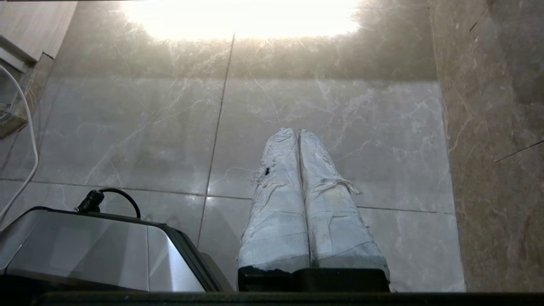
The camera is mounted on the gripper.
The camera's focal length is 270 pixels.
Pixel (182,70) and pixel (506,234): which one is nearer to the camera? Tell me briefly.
The nearer to the camera, of pixel (182,70) and pixel (506,234), is pixel (506,234).
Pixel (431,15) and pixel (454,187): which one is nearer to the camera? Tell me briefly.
The nearer to the camera, of pixel (431,15) and pixel (454,187), is pixel (454,187).
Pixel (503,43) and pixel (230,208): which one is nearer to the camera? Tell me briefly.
The nearer to the camera, of pixel (503,43) and pixel (230,208), is pixel (503,43).
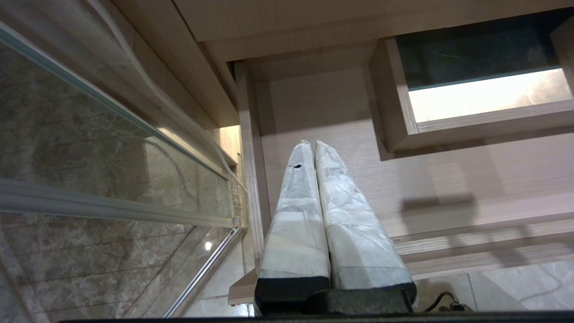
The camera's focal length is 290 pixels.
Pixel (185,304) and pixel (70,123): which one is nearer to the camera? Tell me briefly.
The nearer to the camera, of pixel (185,304) and pixel (70,123), is pixel (70,123).
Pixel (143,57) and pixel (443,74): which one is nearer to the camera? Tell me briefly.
The nearer to the camera, of pixel (143,57) and pixel (443,74), is pixel (143,57).
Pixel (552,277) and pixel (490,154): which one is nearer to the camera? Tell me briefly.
The nearer to the camera, of pixel (552,277) and pixel (490,154), is pixel (490,154).
